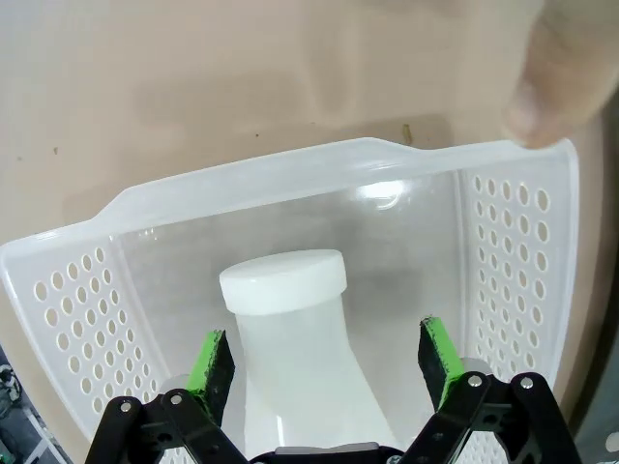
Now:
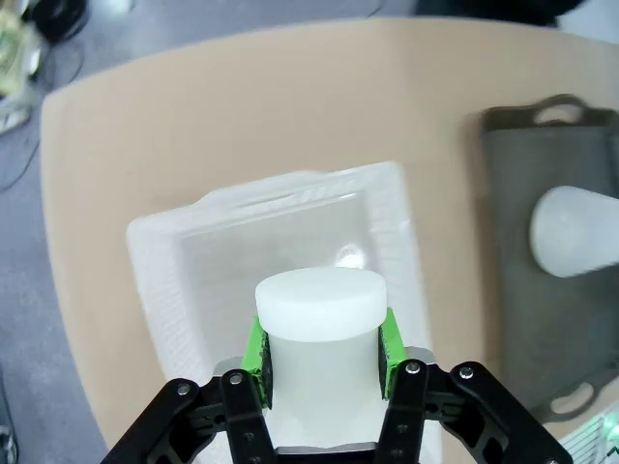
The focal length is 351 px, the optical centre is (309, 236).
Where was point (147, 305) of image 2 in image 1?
[58, 386]
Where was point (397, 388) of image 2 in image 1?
on the gripper
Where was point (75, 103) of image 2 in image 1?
out of view
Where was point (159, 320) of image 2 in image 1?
[87, 397]
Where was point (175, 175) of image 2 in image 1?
[110, 111]
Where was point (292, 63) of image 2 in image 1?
out of view
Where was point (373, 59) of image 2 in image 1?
out of view
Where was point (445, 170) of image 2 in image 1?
[588, 136]
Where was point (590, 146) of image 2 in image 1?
out of view
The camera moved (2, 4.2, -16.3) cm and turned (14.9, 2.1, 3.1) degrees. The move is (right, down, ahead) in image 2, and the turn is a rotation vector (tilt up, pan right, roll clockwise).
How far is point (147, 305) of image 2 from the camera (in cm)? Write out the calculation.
In image 1: (58, 386)
Lens distortion: too large to triangulate
Depth by eye ≈ 25.0 cm
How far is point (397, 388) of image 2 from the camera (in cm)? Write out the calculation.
In image 1: it moves with the camera, so can't triangulate
Depth by eye ≈ 9.9 cm
